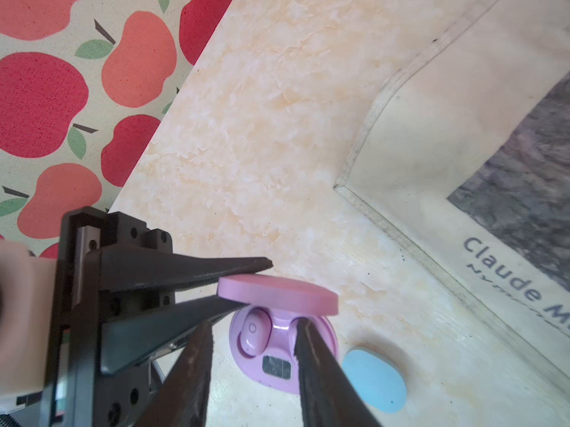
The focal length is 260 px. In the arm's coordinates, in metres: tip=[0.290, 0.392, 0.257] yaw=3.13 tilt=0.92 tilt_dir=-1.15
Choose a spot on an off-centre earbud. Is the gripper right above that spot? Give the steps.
Off-centre earbud: pixel (255, 331)
Where the gripper would land: (354, 305)
Offset right in the picture ≈ -0.013 m
Offset up in the picture ≈ -0.002 m
Picture right, in the arm's axes = (cos(yaw), sin(yaw)) = (cos(3.13), sin(3.13)) = (-1.000, 0.012)
Picture up, in the arm's axes = (-sin(yaw), cos(yaw)) = (-0.012, -1.000)
Move = offset right * picture right + offset up * picture up = -0.013 * (-1.000, 0.012) + (-0.002) * (-0.012, -1.000) = (0.013, 0.002) m
Goal = tip + move = (0.290, 0.392) + (0.013, 0.002) = (0.303, 0.394) m
Distance to move = sqrt(0.013^2 + 0.002^2) = 0.013 m
Lined up (within 0.02 m)? 0.013 < 0.02, so yes
